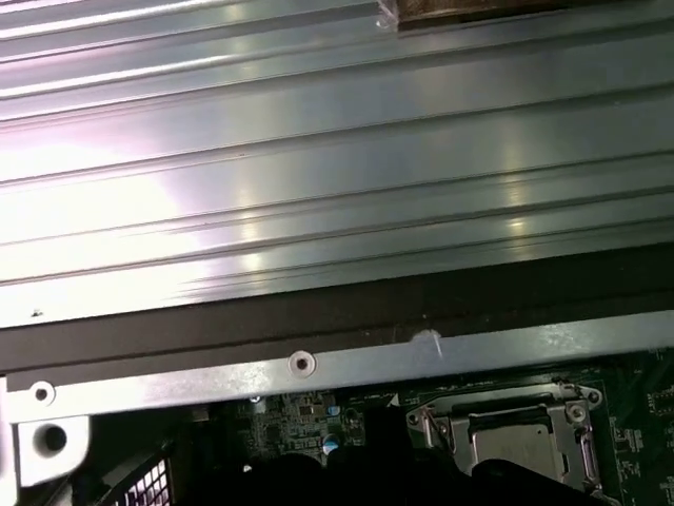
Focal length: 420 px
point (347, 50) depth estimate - 25 cm
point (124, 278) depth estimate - 26 cm
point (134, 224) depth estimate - 26 cm
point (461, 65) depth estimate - 25 cm
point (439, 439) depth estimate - 21 cm
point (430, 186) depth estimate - 25 cm
